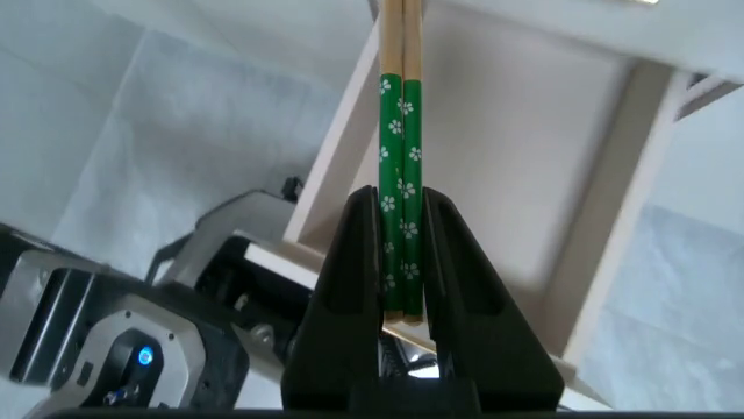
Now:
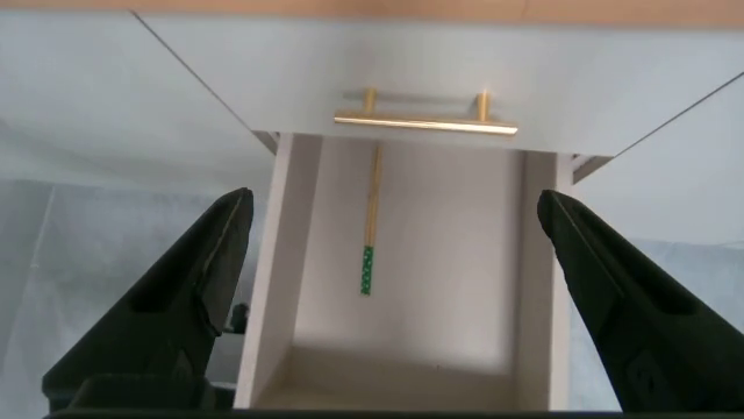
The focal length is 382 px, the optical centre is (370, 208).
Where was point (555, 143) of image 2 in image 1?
[686, 47]
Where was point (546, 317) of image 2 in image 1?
[604, 237]
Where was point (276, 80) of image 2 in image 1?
out of view
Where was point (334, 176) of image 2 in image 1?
[421, 63]
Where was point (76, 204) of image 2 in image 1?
[160, 55]
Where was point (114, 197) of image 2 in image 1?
[196, 56]
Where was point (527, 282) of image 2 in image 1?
[589, 209]
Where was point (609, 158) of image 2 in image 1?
[738, 85]
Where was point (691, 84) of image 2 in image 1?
out of view
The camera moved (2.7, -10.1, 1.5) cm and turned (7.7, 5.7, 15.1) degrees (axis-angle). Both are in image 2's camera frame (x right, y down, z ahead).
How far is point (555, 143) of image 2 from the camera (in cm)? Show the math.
Match in image 1: (686, 47)
Lens distortion: small
Corrected for the turn = (686, 47) rotated by (-7.7, -5.7, -15.1) degrees = (573, 50)
Disparity in y = 50 − 143 = -93 px
Pixels from centre = 50 − 208 = -158 px
Depth = (focal length × move down − pixels from centre × move ahead) / disparity = (382 × (-10.1) − (-158) × 1.5) / (-93) = (-3858.2 − (-237)) / (-93) = -3621.2 / (-93) = 38.9 cm
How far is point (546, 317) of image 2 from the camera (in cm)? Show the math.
Match in image 1: (604, 237)
Lens distortion: small
Corrected for the turn = (604, 237) rotated by (-7.7, -5.7, -15.1) degrees = (563, 231)
Disparity in y = 231 − 317 = -86 px
Pixels from centre = 231 − 208 = 23 px
Depth = (focal length × move down − pixels from centre × move ahead) / disparity = (382 × (-10.1) − 23 × 1.5) / (-86) = (-3858.2 − 34.5) / (-86) = -3892.7 / (-86) = 45.3 cm
